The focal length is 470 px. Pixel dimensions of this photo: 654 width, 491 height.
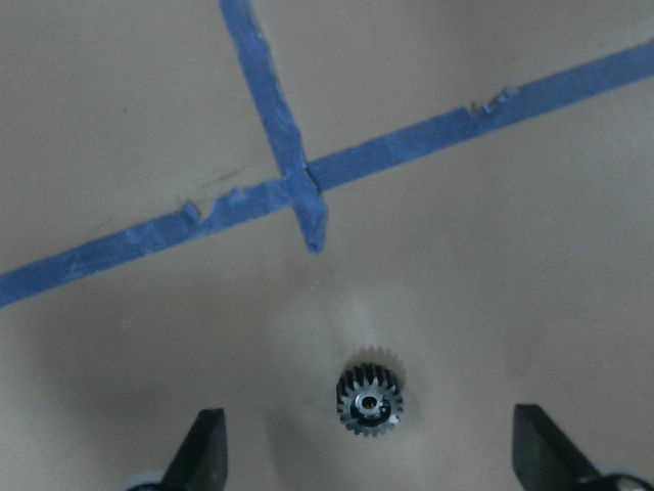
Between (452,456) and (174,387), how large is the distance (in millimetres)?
103

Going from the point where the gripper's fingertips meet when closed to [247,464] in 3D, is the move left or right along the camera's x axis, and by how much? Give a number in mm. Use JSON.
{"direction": "left", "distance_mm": 42}

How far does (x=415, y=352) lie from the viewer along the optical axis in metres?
0.16

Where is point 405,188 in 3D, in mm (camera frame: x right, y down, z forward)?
(24, -19, 150)

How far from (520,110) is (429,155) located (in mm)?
30

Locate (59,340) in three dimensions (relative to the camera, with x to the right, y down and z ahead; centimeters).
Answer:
(-9.1, 3.1, 15.9)

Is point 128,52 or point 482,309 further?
point 482,309

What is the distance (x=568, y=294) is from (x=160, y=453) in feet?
0.50

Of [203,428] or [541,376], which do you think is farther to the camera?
[541,376]

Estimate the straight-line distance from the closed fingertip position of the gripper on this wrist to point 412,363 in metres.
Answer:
0.02

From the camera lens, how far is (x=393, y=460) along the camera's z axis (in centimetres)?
17.3

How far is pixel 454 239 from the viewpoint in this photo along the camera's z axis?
6.07 inches

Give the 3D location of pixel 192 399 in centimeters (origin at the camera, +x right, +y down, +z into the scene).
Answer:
(-4.8, 5.3, 16.5)

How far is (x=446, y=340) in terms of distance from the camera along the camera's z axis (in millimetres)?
163

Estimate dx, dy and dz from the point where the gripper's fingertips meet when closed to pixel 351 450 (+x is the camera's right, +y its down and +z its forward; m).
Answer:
(-0.005, 0.016, 0.012)

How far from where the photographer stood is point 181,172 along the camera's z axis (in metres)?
0.15

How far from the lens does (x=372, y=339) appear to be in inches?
6.37

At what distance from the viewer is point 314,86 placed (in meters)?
0.14

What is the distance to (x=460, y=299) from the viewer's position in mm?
159

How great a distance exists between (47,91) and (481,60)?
129mm

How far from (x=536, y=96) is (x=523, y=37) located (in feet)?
0.06

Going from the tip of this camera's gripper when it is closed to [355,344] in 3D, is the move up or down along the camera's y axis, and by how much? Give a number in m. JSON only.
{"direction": "up", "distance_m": 0.024}

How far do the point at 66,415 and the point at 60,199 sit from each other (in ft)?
0.25

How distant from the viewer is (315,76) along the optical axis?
0.14m

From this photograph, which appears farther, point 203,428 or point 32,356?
point 32,356
